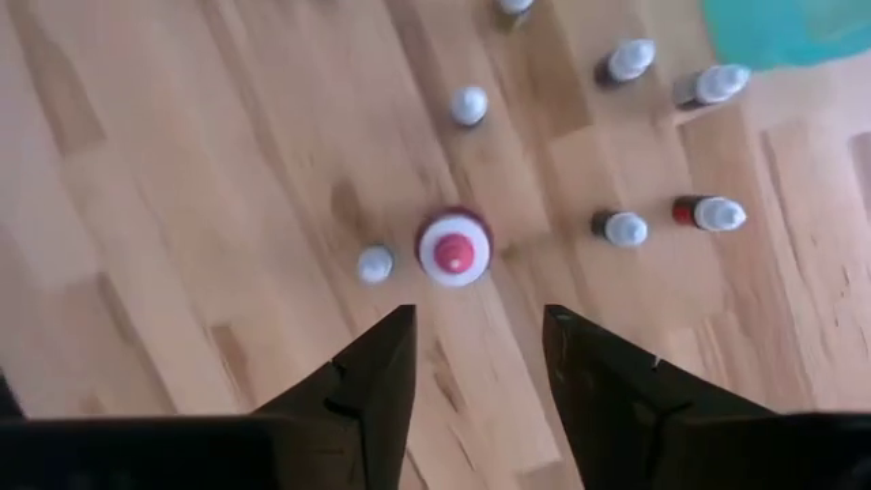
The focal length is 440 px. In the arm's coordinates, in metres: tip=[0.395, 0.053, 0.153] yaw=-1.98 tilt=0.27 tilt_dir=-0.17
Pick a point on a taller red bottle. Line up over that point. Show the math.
Taller red bottle: at (453, 248)
Going straight down, the gripper lands at: (481, 279)
Error right in the picture: about -0.011 m
Error up in the picture: about 0.013 m
Picture right, in the arm's axes = (cos(yaw), sin(yaw)) = (cos(-1.98), sin(-1.98)) = (-0.398, -0.917)
Picture up, in the arm's axes = (-sin(yaw), cos(yaw)) = (0.917, -0.398)
Move = error right * picture right + error up * picture up = -0.011 * (-0.398, -0.917) + 0.013 * (0.917, -0.398) = (0.016, 0.005) m
Goal = tip + move = (0.395, 0.053) + (0.016, 0.005) = (0.411, 0.058) m
Length of the move = sqrt(0.016^2 + 0.005^2) = 0.017 m
Lined up already (within 0.02 m)? 0.017 < 0.02, so yes
